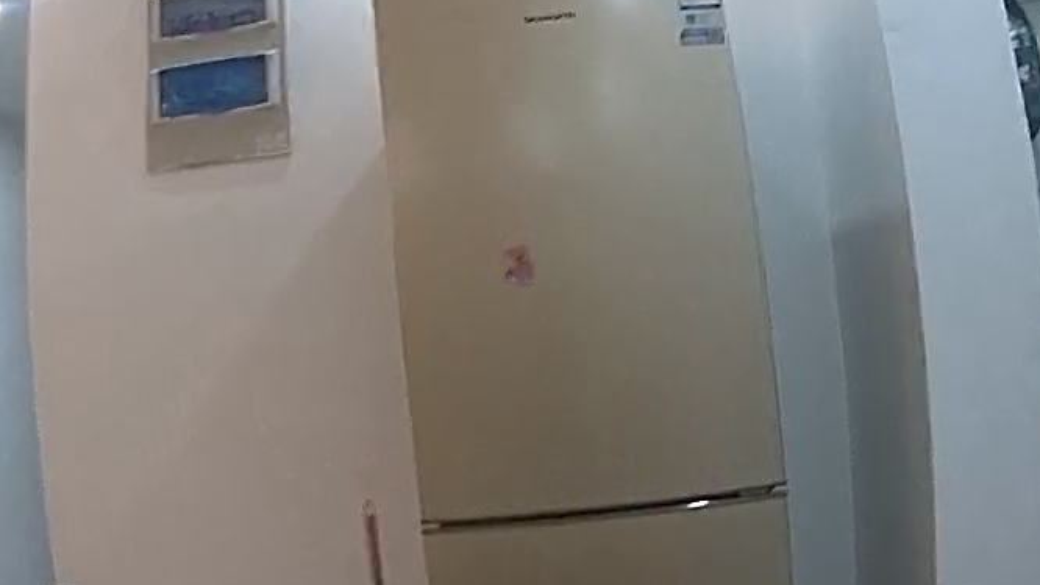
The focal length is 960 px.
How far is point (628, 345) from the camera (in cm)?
133.2
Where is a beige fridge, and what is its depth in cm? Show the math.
Pixel: (586, 334)
Endpoints: (421, 499), (781, 463)
Size in pixels = √((781 - 421)² + (499 - 463)²) = 362 px
Actual size ≈ 51.3 cm
Depth = focal length · actual size / size in pixels = 960 · 51.3 / 362 = 136.0 cm
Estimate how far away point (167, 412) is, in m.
1.90
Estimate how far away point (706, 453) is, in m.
1.31
